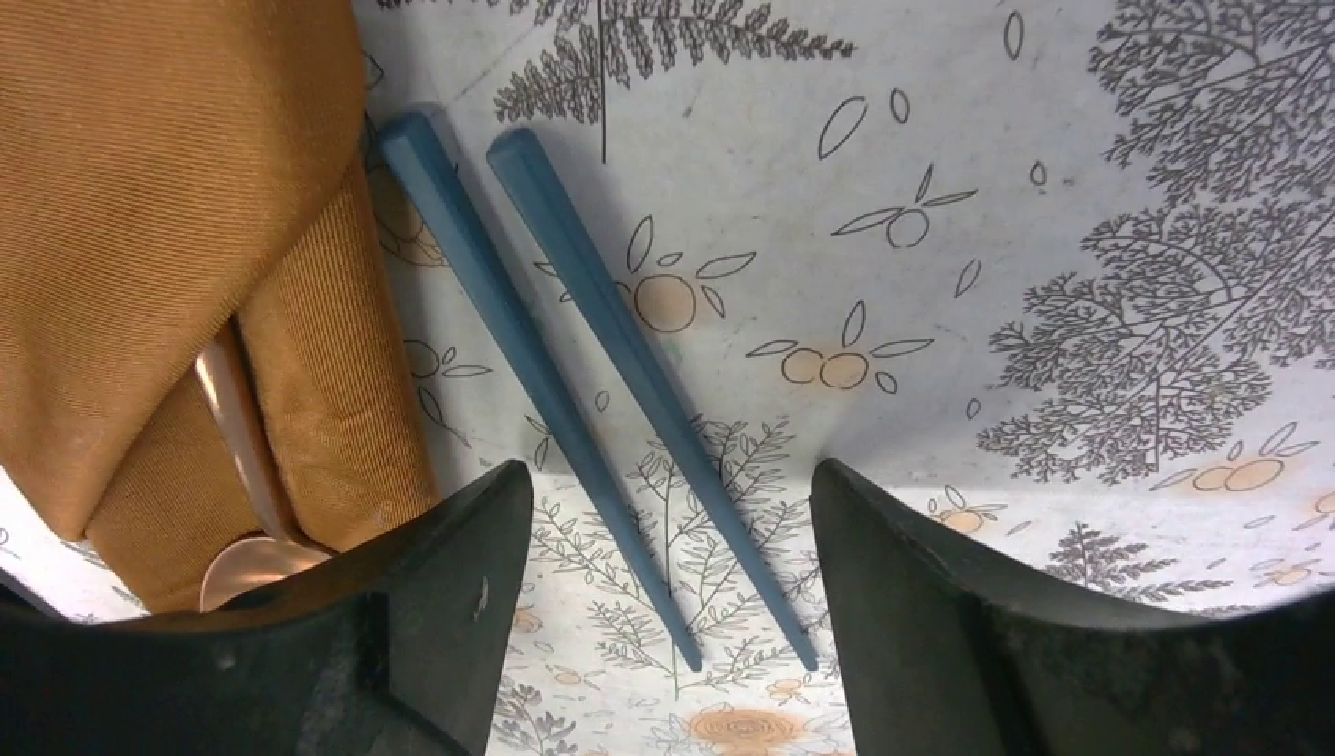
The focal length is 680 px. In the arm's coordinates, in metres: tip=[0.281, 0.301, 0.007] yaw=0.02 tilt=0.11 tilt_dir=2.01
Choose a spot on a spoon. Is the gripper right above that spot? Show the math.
Spoon: pixel (266, 558)
Going straight down, the gripper lands at: (670, 469)
Gap right in the image ~ -0.101 m
Gap up in the image ~ -0.028 m
Image right, in the arm's axes = (cos(yaw), sin(yaw)) = (cos(0.02), sin(0.02)) = (1.000, 0.020)
Image up, in the arm's axes = (-sin(yaw), cos(yaw)) = (-0.020, 1.000)
Move = gap right * image right + gap up * image up = -0.101 * (1.000, 0.020) + (-0.028) * (-0.020, 1.000) = (-0.100, -0.030) m
New position = tip + move = (0.281, 0.301) + (-0.100, -0.030) = (0.181, 0.271) m
Distance to move = sqrt((-0.100)**2 + (-0.030)**2) = 0.104 m
Lined up (within 0.02 m)? 0.104 >= 0.02, so no
